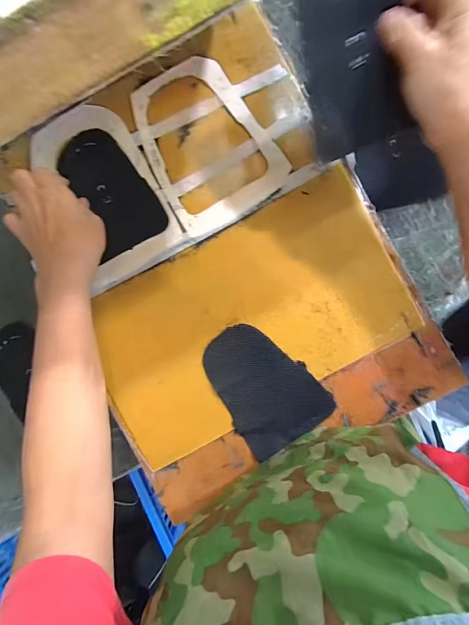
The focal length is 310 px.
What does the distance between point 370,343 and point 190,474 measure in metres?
0.249

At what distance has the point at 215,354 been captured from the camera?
0.345 m

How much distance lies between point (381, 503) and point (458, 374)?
21.3 cm

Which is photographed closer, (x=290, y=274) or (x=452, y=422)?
(x=290, y=274)

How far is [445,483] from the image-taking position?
191 mm

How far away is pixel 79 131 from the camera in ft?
1.139

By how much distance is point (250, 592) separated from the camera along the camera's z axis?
0.168 m

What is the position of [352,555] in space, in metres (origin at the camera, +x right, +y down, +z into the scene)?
(0.064, 0.132, 0.166)

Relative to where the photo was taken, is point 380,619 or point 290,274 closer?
point 380,619

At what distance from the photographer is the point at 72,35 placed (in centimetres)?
11.9

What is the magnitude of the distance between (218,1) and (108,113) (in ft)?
0.911

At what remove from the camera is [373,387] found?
333mm

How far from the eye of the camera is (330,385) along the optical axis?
33.7 centimetres

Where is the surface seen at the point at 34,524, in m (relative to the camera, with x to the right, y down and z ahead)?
(-0.163, 0.172, 0.249)

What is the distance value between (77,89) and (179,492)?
1.214 ft

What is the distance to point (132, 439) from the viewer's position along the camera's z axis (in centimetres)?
35.0

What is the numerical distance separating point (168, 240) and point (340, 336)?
0.714 ft

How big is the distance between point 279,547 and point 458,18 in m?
0.355

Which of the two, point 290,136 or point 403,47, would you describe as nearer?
point 403,47

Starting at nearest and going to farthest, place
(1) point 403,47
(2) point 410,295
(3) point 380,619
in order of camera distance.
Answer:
(3) point 380,619 < (1) point 403,47 < (2) point 410,295

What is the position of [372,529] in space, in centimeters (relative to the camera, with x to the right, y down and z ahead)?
(7.8, 12.2, 17.2)

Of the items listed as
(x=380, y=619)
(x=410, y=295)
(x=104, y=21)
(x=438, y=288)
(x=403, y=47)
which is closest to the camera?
(x=104, y=21)

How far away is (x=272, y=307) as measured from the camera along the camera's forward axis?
33.9 cm
